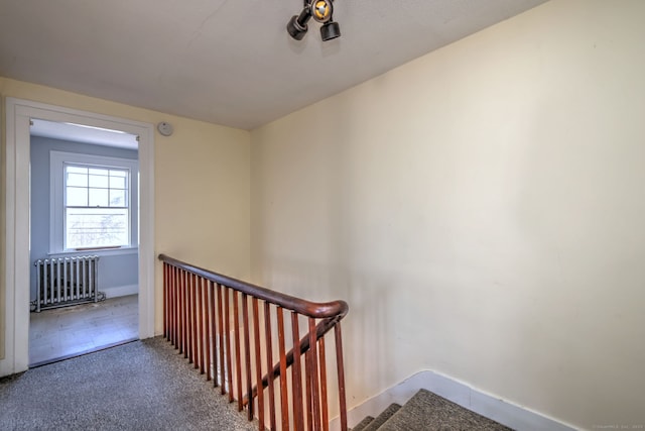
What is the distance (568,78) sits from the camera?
1.28m

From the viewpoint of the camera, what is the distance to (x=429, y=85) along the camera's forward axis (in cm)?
175

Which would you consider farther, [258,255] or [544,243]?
[258,255]

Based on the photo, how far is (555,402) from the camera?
1.32 m

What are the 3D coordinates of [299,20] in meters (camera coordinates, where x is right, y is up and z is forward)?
(-0.10, 0.84, 1.20)

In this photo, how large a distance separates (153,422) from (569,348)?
7.05 feet

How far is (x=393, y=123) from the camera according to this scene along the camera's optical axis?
6.33 feet

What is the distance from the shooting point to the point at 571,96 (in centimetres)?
127

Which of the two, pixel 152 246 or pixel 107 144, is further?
pixel 107 144

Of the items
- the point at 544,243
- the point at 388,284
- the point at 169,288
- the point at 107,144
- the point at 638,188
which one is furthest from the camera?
the point at 107,144

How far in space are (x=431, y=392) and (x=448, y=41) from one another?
210 cm

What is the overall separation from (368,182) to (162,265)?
2.13 metres

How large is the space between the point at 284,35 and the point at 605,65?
5.00 ft

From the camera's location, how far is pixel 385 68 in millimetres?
1910

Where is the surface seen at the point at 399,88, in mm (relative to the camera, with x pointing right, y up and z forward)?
(526, 867, 1898)

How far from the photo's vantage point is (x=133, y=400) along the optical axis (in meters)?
1.71

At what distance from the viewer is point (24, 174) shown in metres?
2.11

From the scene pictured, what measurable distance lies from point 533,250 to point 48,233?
211 inches

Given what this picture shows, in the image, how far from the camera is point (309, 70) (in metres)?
1.94

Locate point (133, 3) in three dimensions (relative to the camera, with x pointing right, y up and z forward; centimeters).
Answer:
(-90, 100, 132)

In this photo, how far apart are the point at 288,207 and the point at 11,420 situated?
2258 millimetres

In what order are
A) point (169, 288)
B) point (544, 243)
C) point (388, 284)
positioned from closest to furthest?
point (544, 243)
point (388, 284)
point (169, 288)
